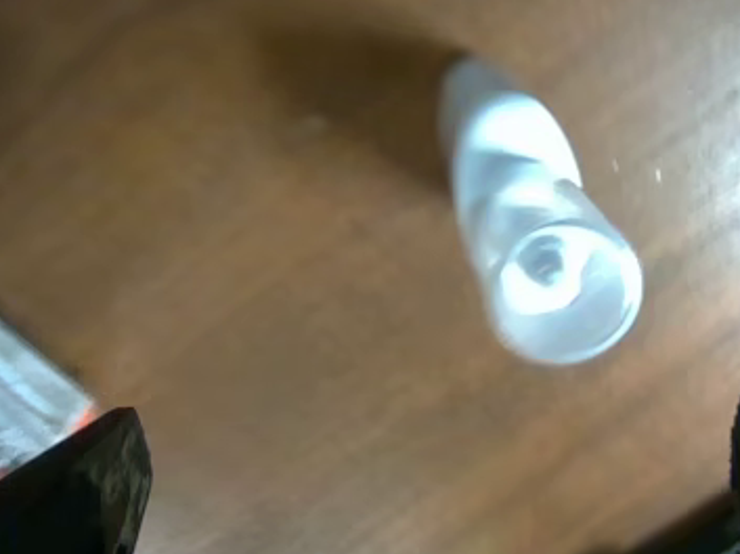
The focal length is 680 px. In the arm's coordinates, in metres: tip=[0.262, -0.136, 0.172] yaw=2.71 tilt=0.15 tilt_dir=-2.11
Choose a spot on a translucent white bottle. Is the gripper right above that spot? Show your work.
Translucent white bottle: at (552, 254)
Where the gripper would land: (408, 160)
Gap right in the image ≈ 0.031 m
Gap up in the image ≈ 0.007 m (as if seen from straight overhead; perspective puts the point's pixel below the landing spot)
Image right, in the arm's axes = (cos(yaw), sin(yaw)) = (cos(2.71), sin(2.71)) = (-0.908, 0.418)
Image up, in the arm's axes = (-sin(yaw), cos(yaw)) = (-0.418, -0.908)
Move = gap right * image right + gap up * image up = 0.031 * (-0.908, 0.418) + 0.007 * (-0.418, -0.908) = (-0.031, 0.007) m
Target = tip + move = (0.262, -0.136) + (-0.031, 0.007) = (0.231, -0.129) m
Distance to move = sqrt((-0.031)^2 + 0.007^2) = 0.032 m
Lined up (within 0.02 m)? 0.032 >= 0.02, so no
